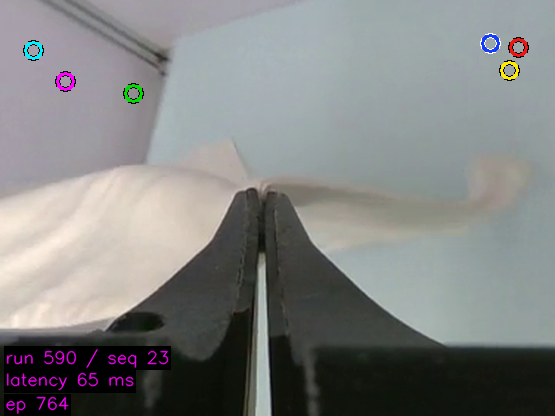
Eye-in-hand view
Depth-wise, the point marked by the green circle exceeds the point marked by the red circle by 409 millimeters.
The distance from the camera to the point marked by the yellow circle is 622 millimeters.
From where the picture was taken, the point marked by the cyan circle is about 898 millimeters away.
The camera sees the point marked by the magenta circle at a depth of 951 millimeters.
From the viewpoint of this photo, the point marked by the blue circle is 647 millimeters away.
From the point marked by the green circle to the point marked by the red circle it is 662 millimeters.
